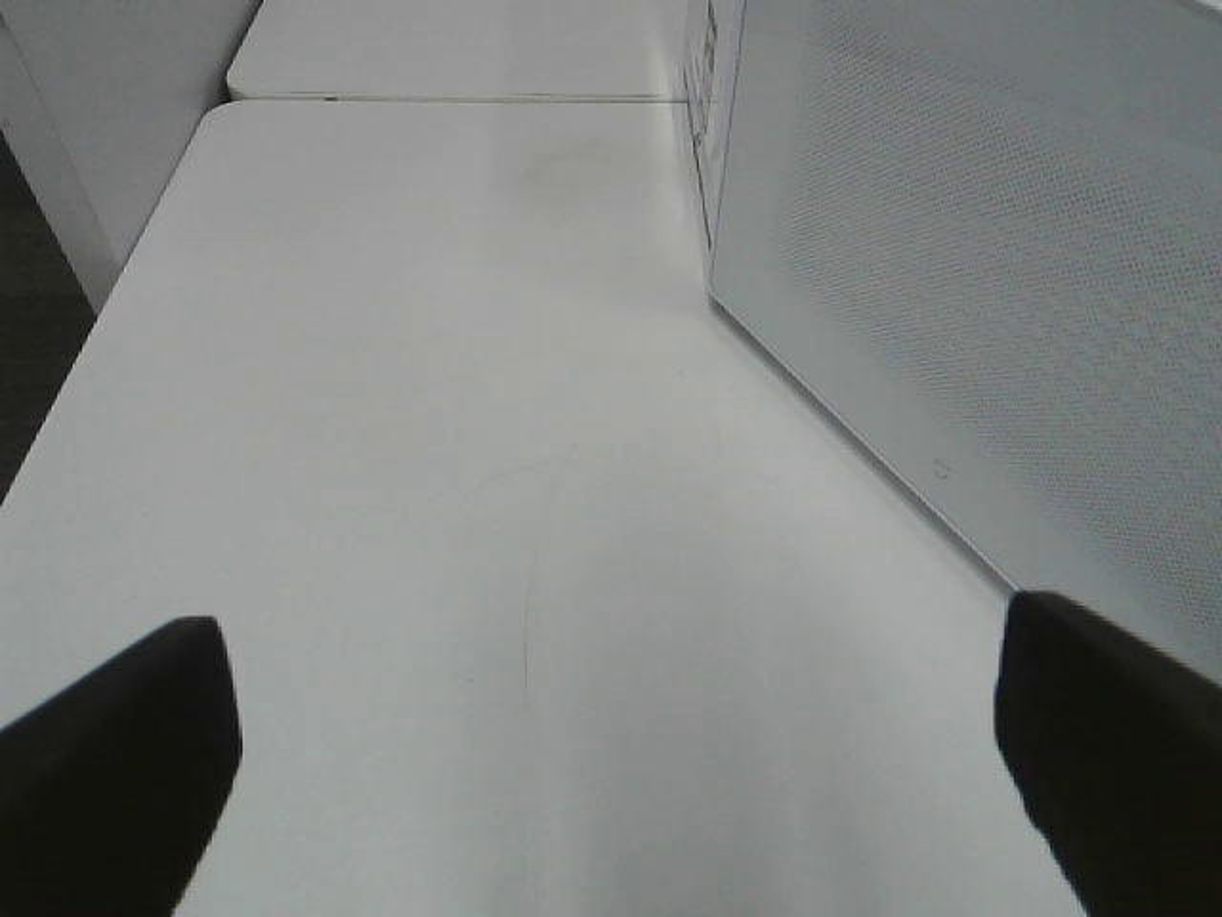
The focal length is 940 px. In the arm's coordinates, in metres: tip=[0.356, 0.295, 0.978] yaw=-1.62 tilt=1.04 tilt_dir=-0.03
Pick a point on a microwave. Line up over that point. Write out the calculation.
Microwave: pixel (961, 199)
Spot straight below the gripper: below the image
Gap right in the image ~ 0.132 m
Gap up in the image ~ 0.233 m
Image right, in the arm's axes = (cos(yaw), sin(yaw)) = (cos(-1.62), sin(-1.62)) = (-0.049, -0.999)
Image up, in the arm's axes = (-sin(yaw), cos(yaw)) = (0.999, -0.049)
Move = gap right * image right + gap up * image up = 0.132 * (-0.049, -0.999) + 0.233 * (0.999, -0.049) = (0.226, -0.143) m
New position = tip + move = (0.356, 0.295) + (0.226, -0.143) = (0.582, 0.152) m
Distance to move = sqrt(0.226**2 + (-0.143)**2) = 0.267 m
Lined up already (within 0.02 m)? 0.267 >= 0.02, so no
